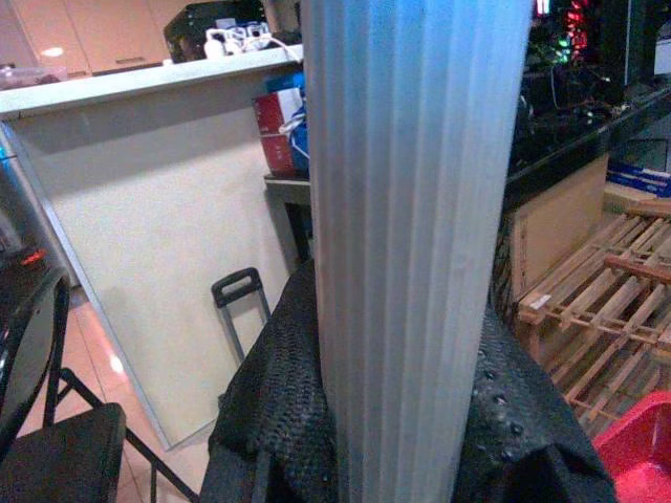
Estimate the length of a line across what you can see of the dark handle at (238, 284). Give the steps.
Actual size ≈ 14.2 cm
Edge pixels: (213, 296), (259, 275)
Size in pixels = √((259 - 213)² + (296 - 275)²) = 51 px
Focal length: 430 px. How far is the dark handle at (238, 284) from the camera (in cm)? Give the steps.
Distance = focal length × actual size / size in pixels = 430 × 14.2 / 51 = 119.7 cm
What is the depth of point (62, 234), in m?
0.985
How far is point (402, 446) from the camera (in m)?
0.059
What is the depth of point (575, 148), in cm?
89.2
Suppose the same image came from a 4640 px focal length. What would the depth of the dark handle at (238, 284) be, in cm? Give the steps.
Distance = focal length × actual size / size in pixels = 4640 × 14.2 / 51 = 1291.9 cm
